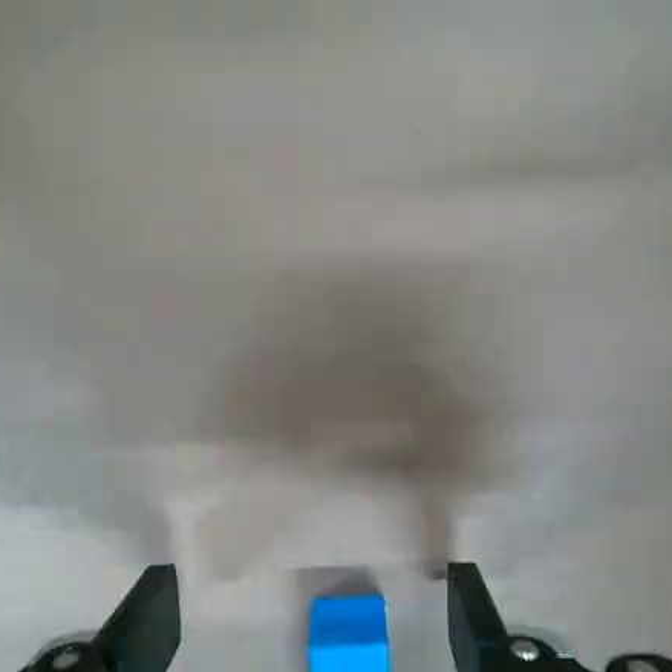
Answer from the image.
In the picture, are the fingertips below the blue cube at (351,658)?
no
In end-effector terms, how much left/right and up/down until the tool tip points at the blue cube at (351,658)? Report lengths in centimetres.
right: 0.9 centimetres, down: 1.3 centimetres
